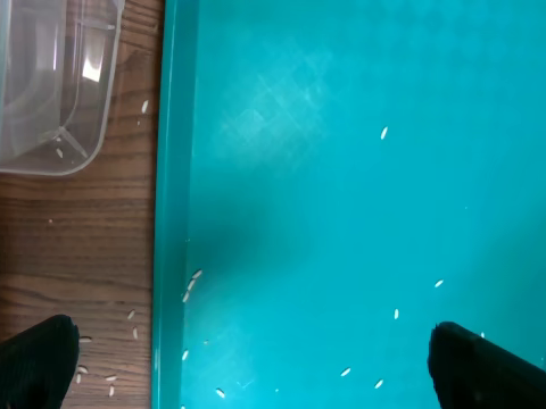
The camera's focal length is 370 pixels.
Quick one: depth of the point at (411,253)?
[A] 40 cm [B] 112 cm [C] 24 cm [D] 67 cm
[C]
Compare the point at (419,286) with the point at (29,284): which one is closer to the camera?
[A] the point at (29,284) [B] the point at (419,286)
[A]
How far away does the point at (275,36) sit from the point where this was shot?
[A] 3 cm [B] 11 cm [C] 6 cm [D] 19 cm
[D]
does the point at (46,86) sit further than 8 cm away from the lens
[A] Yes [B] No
[A]
